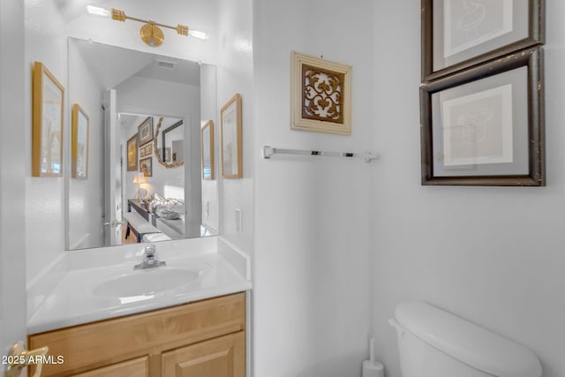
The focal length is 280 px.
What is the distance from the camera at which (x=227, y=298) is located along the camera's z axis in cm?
121

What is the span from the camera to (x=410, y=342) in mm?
1019

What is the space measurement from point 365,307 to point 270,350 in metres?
0.56

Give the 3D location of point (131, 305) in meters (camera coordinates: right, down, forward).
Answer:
(-0.56, 0.43, 1.03)

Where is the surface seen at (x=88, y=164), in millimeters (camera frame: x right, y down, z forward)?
(-1029, -127, 1466)

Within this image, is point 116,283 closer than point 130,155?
Yes

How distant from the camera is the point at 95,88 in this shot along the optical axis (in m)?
1.50

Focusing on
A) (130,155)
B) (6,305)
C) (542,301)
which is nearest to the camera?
(6,305)

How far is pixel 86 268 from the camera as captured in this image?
143 centimetres

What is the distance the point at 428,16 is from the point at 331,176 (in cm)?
79

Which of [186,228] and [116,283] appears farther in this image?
[186,228]

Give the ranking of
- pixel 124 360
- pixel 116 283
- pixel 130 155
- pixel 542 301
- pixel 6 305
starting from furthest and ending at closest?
pixel 130 155
pixel 116 283
pixel 124 360
pixel 542 301
pixel 6 305

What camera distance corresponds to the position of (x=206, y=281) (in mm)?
1260

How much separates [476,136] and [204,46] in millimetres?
1551

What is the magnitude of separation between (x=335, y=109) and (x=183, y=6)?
1141 millimetres

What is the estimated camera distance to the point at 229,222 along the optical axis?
1538mm

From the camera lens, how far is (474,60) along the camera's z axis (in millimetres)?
1005

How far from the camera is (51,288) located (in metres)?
1.17

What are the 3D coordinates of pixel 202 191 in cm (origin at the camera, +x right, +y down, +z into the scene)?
(-51, 2, 176)

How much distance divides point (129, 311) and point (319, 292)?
2.68ft

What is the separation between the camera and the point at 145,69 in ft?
5.24

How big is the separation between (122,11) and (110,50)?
0.74ft
